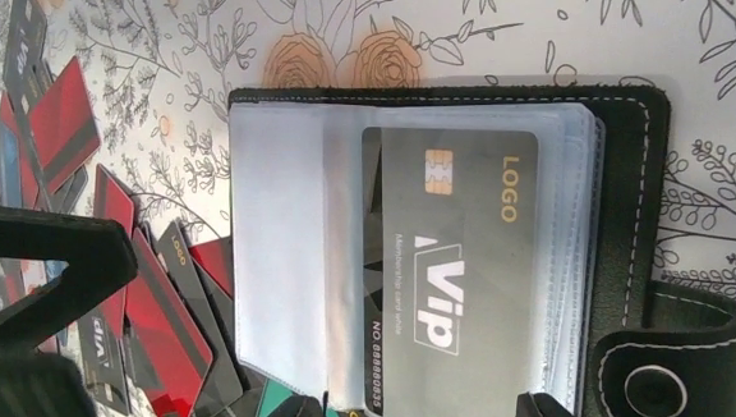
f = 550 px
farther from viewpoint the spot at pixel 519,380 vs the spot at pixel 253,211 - the spot at pixel 253,211
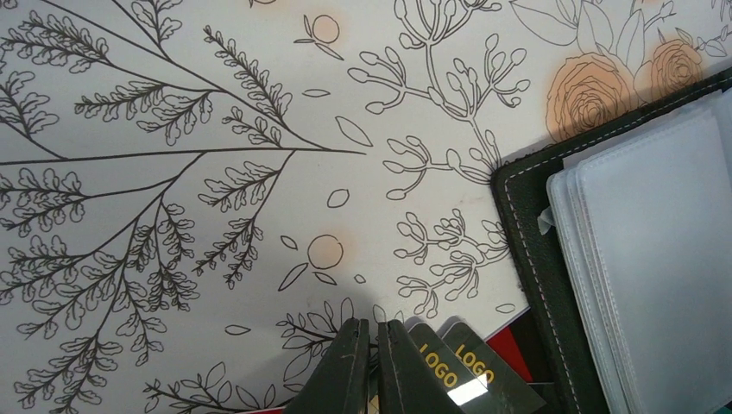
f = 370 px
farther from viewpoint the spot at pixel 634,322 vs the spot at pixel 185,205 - the spot at pixel 634,322
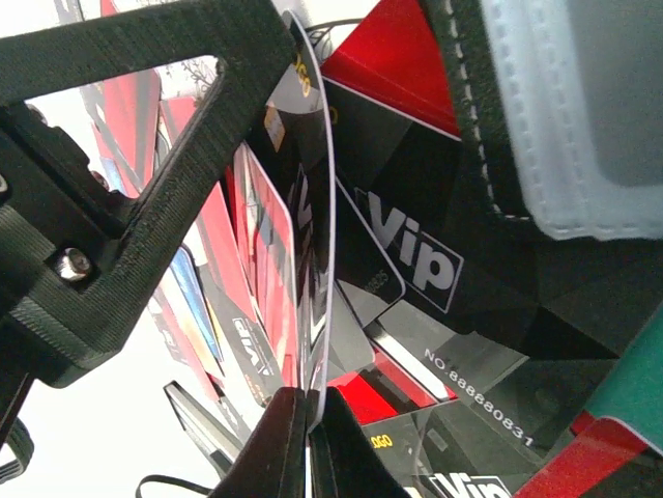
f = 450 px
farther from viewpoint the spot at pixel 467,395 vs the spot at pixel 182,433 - the spot at pixel 182,433
